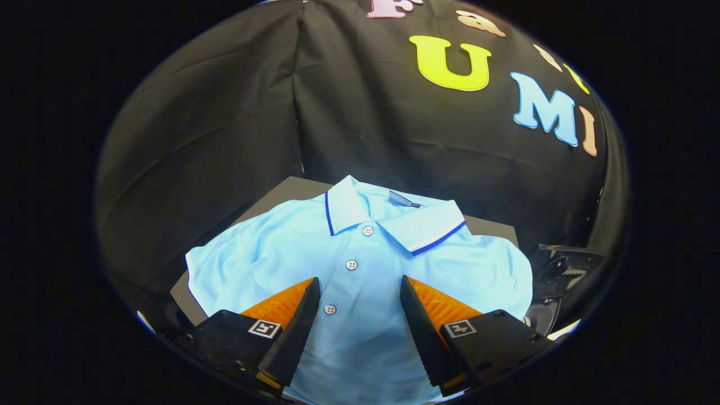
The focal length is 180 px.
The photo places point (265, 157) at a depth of 639 mm.
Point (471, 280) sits 126 mm from the camera.
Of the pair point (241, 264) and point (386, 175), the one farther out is point (386, 175).
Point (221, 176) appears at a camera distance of 524 mm.
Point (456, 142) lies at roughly 613 mm from the camera.
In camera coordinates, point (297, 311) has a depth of 89 mm.
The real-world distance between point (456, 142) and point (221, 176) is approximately 917 mm.
